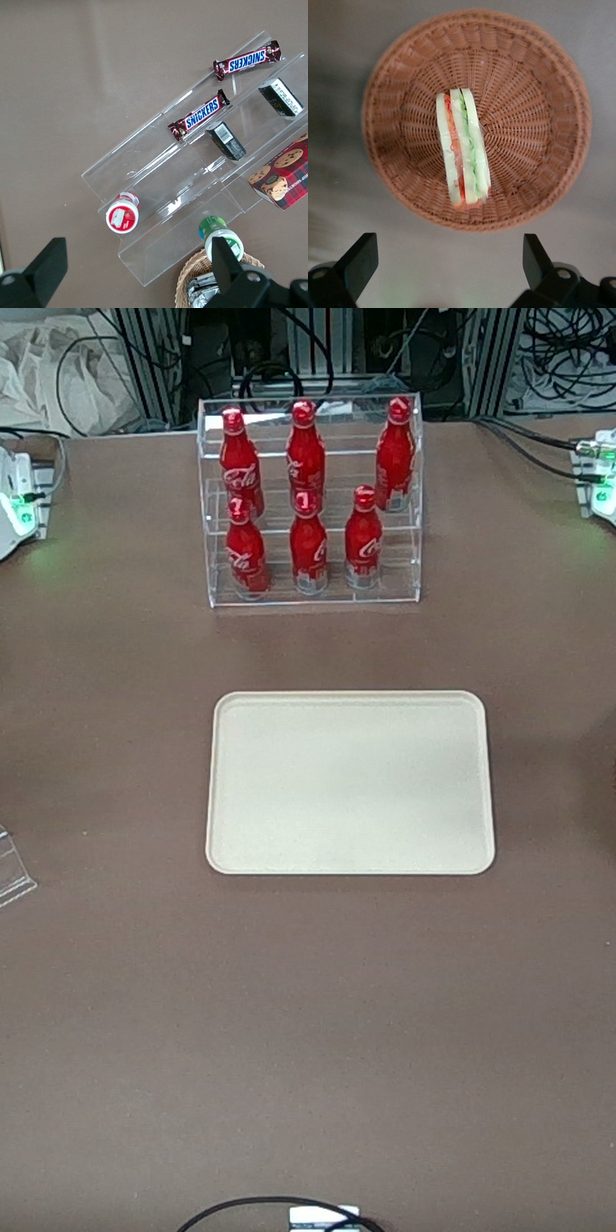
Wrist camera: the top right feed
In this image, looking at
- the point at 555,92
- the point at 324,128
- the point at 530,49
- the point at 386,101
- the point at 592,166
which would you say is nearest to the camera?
the point at 530,49

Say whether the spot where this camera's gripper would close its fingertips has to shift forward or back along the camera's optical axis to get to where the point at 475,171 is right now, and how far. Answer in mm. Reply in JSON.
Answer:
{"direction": "forward", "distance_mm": 116}

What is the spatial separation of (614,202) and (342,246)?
1.628ft

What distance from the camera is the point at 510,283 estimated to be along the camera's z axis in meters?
0.47

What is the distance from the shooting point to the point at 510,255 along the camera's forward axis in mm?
447

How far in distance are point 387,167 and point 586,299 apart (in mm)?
313

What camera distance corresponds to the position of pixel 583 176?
0.38 metres

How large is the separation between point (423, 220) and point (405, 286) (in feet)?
0.56

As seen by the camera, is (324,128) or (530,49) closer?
(530,49)

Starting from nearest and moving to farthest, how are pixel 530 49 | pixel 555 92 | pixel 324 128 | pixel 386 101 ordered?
pixel 530 49
pixel 555 92
pixel 386 101
pixel 324 128

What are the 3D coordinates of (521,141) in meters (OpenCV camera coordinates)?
(0.086, -0.018, 0.358)

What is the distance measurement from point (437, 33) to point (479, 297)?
1.569ft

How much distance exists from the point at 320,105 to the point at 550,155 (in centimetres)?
35.4

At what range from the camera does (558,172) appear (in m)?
0.34

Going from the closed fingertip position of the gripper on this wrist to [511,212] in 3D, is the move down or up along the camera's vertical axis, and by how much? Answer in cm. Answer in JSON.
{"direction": "down", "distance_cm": 3.2}

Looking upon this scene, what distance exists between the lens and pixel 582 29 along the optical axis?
31.0cm

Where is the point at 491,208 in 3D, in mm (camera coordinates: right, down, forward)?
(45, 84, 376)

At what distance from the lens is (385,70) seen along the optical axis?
0.31 meters

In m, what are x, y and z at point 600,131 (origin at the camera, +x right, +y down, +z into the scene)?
(0.201, -0.033, 0.351)

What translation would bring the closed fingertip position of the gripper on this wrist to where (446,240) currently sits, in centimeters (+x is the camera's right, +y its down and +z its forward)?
(-2.2, 10.4, 28.9)

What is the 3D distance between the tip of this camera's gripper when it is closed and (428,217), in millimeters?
215

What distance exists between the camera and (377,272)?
499mm

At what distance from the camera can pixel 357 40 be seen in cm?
34.8

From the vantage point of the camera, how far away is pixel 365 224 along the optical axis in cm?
46.0

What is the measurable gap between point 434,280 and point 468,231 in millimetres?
195

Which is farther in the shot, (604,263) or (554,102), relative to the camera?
(604,263)

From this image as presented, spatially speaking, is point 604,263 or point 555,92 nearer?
point 555,92
